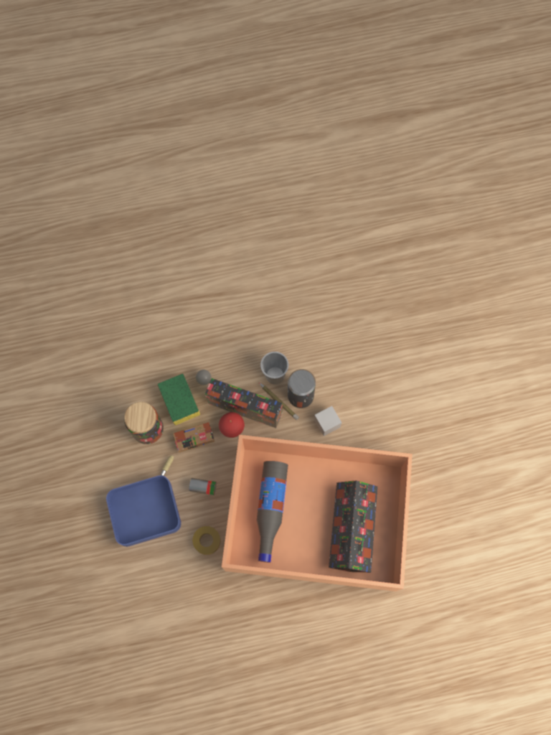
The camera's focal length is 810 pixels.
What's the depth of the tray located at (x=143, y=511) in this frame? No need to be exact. 6 feet
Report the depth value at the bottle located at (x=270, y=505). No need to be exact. 6 feet
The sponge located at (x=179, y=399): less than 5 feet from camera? No
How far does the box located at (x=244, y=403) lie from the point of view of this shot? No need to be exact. 6 feet
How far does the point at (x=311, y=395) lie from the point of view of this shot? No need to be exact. 6 feet
